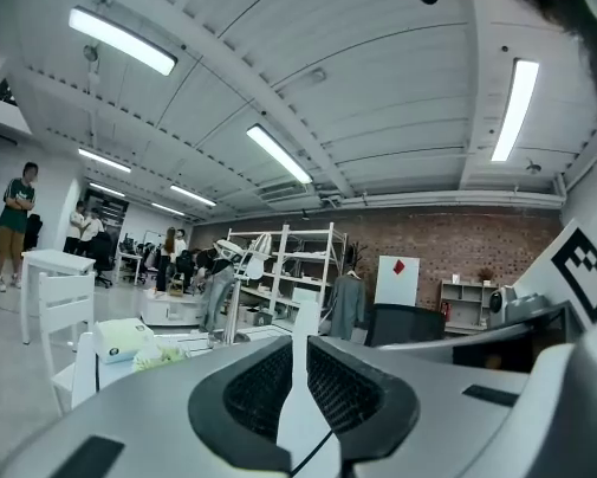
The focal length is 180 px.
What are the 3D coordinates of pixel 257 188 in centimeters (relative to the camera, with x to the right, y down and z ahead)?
(-89.9, -110.3, 378.7)

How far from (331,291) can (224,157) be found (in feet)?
9.830

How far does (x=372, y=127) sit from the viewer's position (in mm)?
1864

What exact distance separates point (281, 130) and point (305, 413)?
2.666m

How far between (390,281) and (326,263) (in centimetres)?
94.6

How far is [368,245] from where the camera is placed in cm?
301.3

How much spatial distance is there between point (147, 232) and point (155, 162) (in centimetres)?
230.5

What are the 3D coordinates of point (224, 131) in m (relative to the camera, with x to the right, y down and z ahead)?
(-1.092, -1.593, 2.327)

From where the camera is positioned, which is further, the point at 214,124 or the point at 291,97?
the point at 214,124

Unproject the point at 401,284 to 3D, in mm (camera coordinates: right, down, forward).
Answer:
(1310, 570, 2053)

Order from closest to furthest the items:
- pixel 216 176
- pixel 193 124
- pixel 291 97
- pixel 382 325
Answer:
pixel 382 325 → pixel 291 97 → pixel 193 124 → pixel 216 176

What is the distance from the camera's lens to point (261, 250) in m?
0.467

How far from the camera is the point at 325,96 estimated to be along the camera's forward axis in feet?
5.247

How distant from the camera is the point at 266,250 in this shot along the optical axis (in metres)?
0.474

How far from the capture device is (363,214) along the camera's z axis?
321.2 cm

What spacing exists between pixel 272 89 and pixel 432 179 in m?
2.649

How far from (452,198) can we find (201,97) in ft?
11.864

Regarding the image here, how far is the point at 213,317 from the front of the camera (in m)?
2.065

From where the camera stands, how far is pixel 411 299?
1925 mm

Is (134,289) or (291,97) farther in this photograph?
(134,289)

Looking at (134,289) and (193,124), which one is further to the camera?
(134,289)

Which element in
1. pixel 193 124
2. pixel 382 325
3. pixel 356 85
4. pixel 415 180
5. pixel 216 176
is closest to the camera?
pixel 382 325

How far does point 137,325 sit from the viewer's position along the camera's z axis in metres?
0.330
